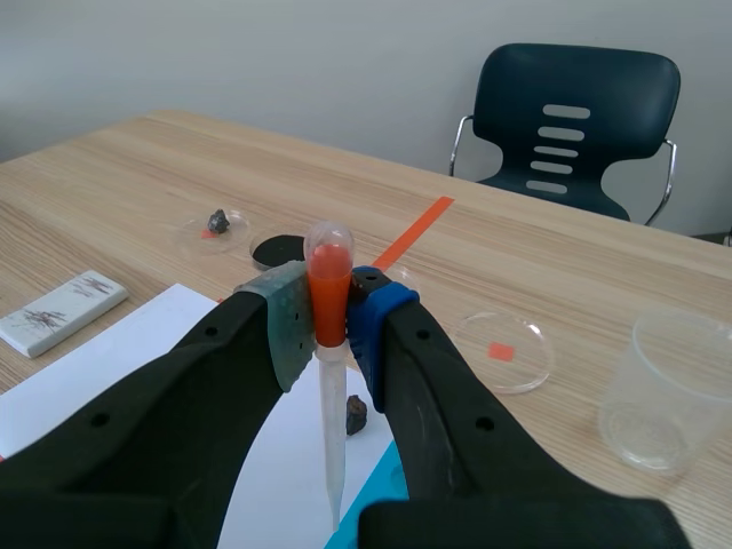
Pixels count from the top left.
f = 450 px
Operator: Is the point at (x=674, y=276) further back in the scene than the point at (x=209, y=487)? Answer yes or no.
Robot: Yes.
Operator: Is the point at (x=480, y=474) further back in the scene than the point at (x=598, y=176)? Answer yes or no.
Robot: No.
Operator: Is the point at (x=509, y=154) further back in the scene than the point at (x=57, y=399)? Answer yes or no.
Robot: Yes.
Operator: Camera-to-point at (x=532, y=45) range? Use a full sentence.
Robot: The point at (x=532, y=45) is at a depth of 1.059 meters.
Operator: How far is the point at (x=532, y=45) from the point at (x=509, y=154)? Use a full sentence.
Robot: The point at (x=509, y=154) lies at a distance from the point at (x=532, y=45) of about 0.271 meters.
